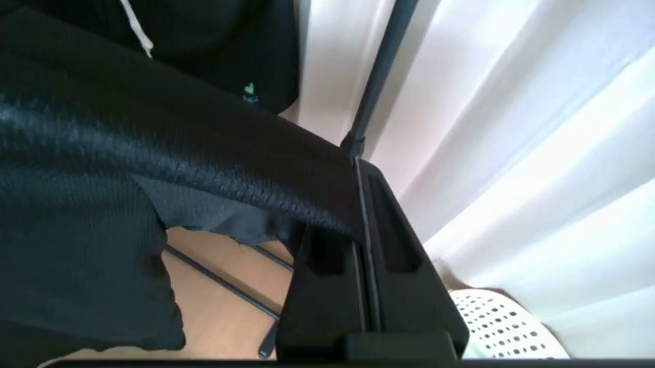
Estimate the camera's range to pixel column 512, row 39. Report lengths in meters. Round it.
Approximately 0.48 m.
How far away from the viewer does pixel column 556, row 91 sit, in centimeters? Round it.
46 cm.
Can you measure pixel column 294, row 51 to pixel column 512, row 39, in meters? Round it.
~0.38 m
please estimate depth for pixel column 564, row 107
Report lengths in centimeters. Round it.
Pixel column 564, row 107 sits about 47 cm away.
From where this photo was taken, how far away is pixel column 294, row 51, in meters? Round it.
The camera is 0.65 m from pixel column 294, row 51.
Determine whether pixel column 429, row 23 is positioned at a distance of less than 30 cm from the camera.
No.
